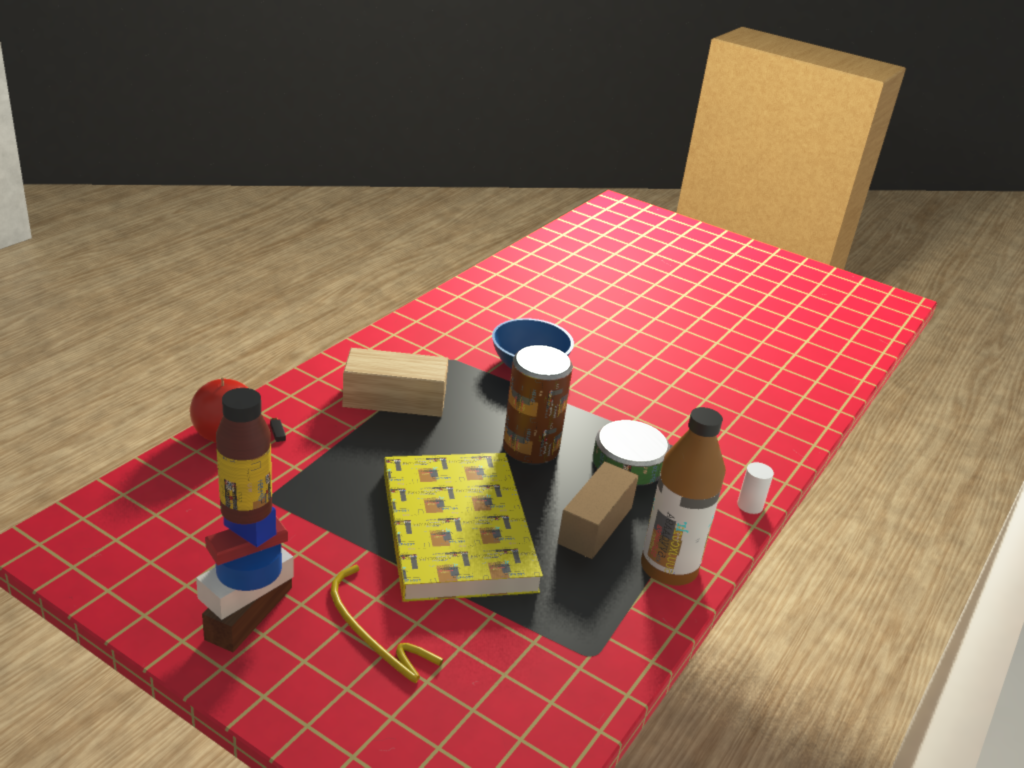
<question>what depth is the box located at (x=597, y=510) at
In cm, please.</question>
<answer>105.4</answer>
<question>what depth is the spot at (x=30, y=263) at
In cm, please.</question>
<answer>315.9</answer>
<question>what depth is the can located at (x=537, y=404) at
In cm, please.</question>
<answer>113.3</answer>
